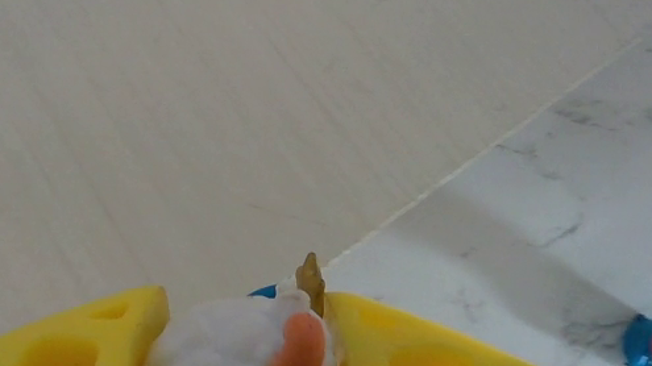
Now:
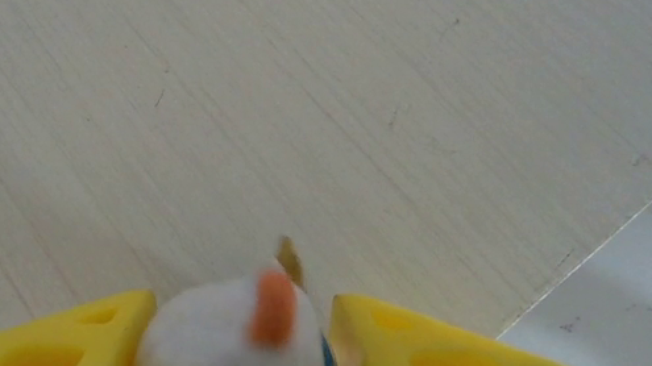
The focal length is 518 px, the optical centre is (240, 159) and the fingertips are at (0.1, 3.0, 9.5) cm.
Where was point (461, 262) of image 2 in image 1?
[368, 168]
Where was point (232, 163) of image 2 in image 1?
[211, 88]
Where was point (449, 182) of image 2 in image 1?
[365, 112]
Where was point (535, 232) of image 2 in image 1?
[422, 151]
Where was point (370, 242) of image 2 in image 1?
[305, 151]
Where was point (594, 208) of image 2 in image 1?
[466, 138]
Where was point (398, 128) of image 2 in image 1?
[333, 71]
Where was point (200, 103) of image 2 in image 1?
[190, 43]
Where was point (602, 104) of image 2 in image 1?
[480, 65]
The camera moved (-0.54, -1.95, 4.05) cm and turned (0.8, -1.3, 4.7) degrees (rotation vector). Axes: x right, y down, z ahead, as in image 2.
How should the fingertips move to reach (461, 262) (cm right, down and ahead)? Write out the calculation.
Match in image 1: (368, 168)
Lens distortion: small
Without the rotation = (368, 168) rotated by (-0.8, 1.3, -4.7) degrees = (381, 164)
Disparity in y = 164 - 262 = -98 px
Pixels from centre = 164 - 159 = 5 px
Depth = (focal length * move down - pixels from centre * move ahead) / disparity = (518 * (-1.95) - 5 * 4.05) / (-98) = (-1010.1 - 20.25) / (-98) = -1030.35 / (-98) = 10.5 cm
Right of the camera = (x - centre x) * depth / focal length = (461 - 240) * 10.5 / 518 = 4.5 cm
Down from the camera = (y - centre y) * depth / focal length = (262 - 159) * 10.5 / 518 = 2.1 cm
From the fingertips = (right, down, depth) - fingertips = (4.5, 2.1, 10.5) - (0.1, 3.0, 9.5) = (4.4, -0.9, 1.0) cm
Would closing now pinch that exact spot? maybe
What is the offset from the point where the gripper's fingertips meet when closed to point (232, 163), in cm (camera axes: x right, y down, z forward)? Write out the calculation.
Match in image 1: (211, 88)
Lens distortion: small
Without the rotation = (211, 88) rotated by (-0.8, 1.3, -4.7) degrees = (217, 98)
Disparity in y = 98 - 163 = -65 px
Pixels from centre = 98 - 159 = -61 px
Depth = (focal length * move down - pixels from centre * move ahead) / disparity = (518 * (-1.95) - (-61) * 4.05) / (-65) = (-1010.1 - (-247.05)) / (-65) = -763.05 / (-65) = 11.7 cm
Right of the camera = (x - centre x) * depth / focal length = (232 - 240) * 11.7 / 518 = -0.2 cm
Down from the camera = (y - centre y) * depth / focal length = (163 - 159) * 11.7 / 518 = 0.1 cm
From the fingertips = (right, down, depth) - fingertips = (-0.2, 0.1, 11.7) - (0.1, 3.0, 9.5) = (-0.3, -2.9, 2.2) cm
Would closing now pinch that exact spot? no
